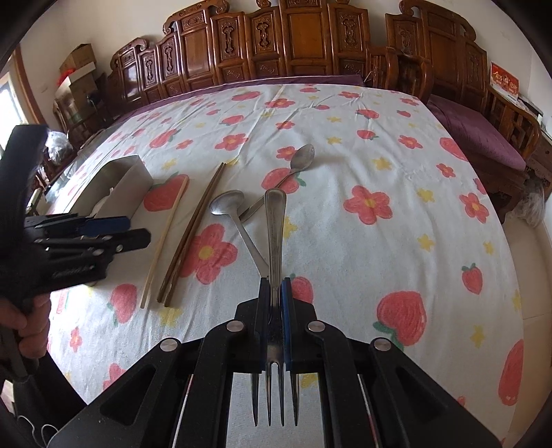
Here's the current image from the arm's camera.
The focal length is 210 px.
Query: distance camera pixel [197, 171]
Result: 295 millimetres.
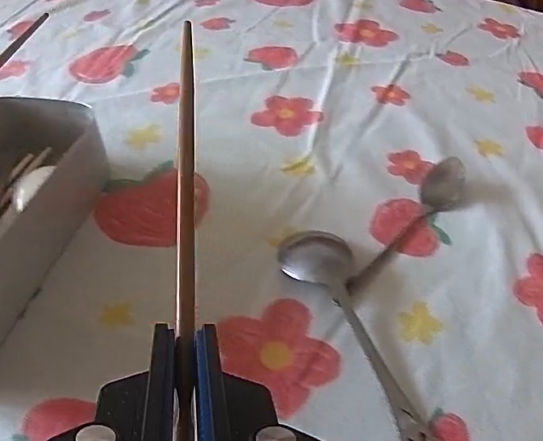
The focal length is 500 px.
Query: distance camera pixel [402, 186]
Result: 342 millimetres.
